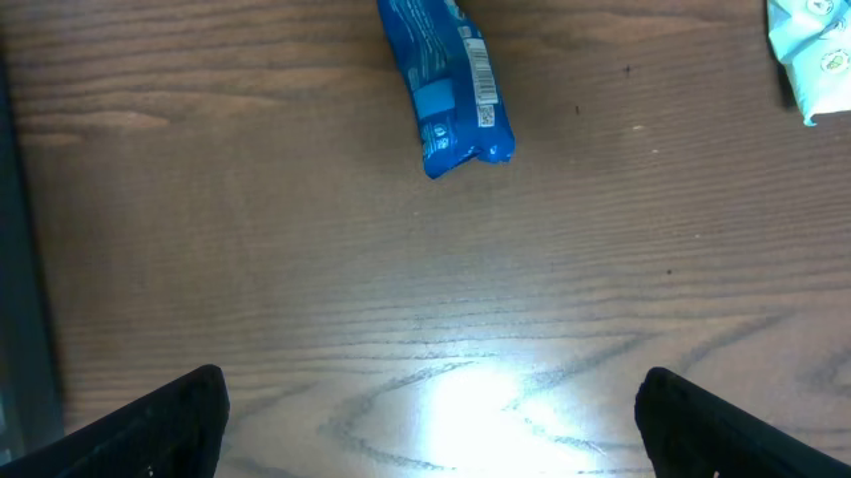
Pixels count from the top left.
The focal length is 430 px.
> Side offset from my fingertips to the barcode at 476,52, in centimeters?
right by 3
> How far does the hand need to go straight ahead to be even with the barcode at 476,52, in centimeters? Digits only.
18
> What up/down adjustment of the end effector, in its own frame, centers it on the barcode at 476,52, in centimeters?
up by 6
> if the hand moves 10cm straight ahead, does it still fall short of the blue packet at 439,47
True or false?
true
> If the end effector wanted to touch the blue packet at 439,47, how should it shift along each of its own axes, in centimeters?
right by 1, up by 6, forward by 18
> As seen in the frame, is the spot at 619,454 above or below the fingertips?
below
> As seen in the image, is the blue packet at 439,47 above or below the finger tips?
above
